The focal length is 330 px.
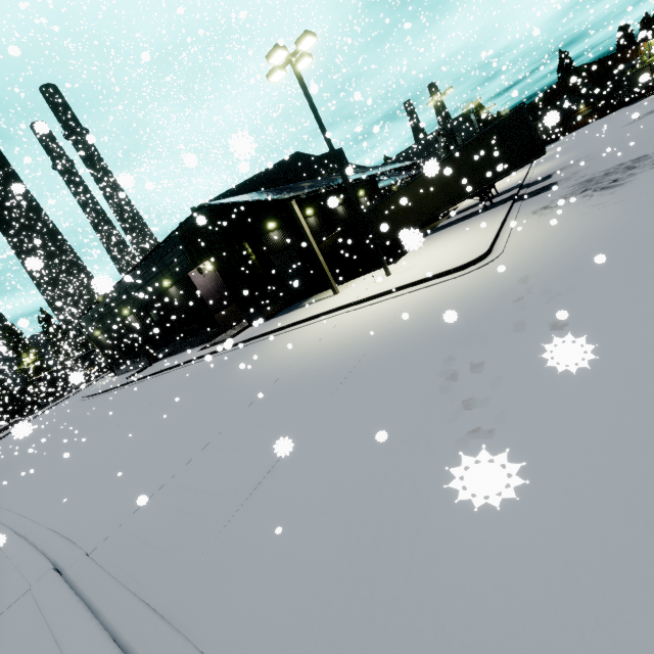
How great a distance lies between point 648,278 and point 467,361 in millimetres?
3251

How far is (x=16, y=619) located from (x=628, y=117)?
5406 centimetres

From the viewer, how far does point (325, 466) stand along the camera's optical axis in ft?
16.3

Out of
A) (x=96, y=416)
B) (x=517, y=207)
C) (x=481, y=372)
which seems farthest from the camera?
(x=96, y=416)

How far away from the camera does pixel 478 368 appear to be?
5434 mm

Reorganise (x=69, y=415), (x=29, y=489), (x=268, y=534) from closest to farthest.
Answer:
(x=268, y=534)
(x=29, y=489)
(x=69, y=415)

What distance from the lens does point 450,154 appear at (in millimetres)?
18984

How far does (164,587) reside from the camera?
4281mm

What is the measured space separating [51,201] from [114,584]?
40.1 feet

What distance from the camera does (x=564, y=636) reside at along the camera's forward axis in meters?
2.15

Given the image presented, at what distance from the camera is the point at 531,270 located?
8.28 metres

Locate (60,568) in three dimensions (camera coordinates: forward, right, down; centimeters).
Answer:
(577, -470, 426)

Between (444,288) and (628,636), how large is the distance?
912 centimetres

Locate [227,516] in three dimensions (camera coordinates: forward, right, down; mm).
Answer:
(5012, -1527, 2905)

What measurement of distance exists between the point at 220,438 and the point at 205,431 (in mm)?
1124

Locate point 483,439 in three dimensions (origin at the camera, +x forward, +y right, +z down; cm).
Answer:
(398, 191, 137)

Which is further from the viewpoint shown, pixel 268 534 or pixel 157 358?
pixel 157 358

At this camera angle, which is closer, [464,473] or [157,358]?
[464,473]

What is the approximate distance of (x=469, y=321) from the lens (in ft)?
23.9

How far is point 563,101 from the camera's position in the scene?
212 ft

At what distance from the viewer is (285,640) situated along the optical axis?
296 cm

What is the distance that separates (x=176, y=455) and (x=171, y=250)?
18.9m
